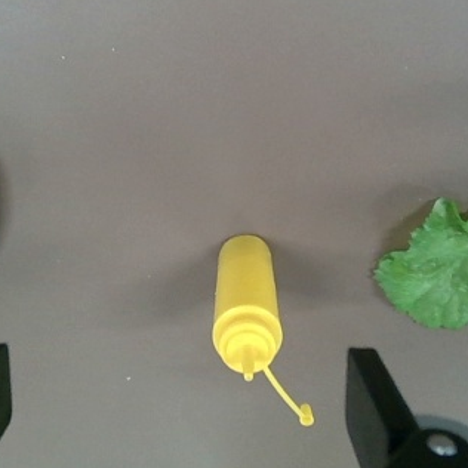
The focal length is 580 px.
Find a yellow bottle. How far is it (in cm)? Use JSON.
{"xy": [249, 333], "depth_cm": 37.4}
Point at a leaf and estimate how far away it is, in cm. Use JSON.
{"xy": [452, 271], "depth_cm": 50.7}
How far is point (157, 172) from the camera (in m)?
0.501
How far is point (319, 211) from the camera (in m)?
0.507
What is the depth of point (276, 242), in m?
0.516
